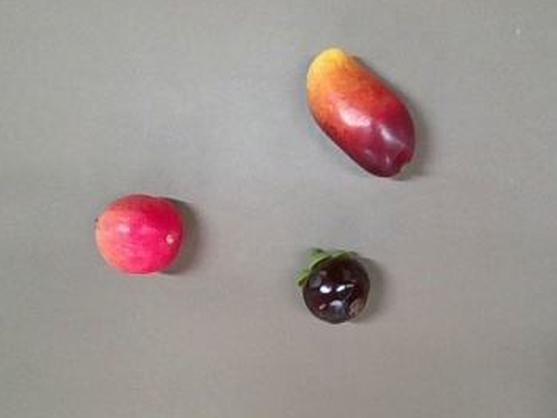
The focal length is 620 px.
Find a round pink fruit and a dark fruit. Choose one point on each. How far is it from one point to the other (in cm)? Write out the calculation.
Round pink fruit: pixel (140, 233), depth ~ 55.8 cm
Dark fruit: pixel (336, 288), depth ~ 52.5 cm
Gap in the image plane ~ 18.4 cm
Depth gap = 55.8 - 52.5 = 3.3 cm
Total distance = sqrt(gap in the image plane**2 + depth gap**2) = sqrt(18.4**2 + 3.3**2) = 18.7 cm
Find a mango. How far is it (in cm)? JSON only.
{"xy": [361, 113], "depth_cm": 50.1}
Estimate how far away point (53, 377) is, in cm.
67.7
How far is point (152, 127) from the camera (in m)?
0.612
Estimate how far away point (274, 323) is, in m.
0.599
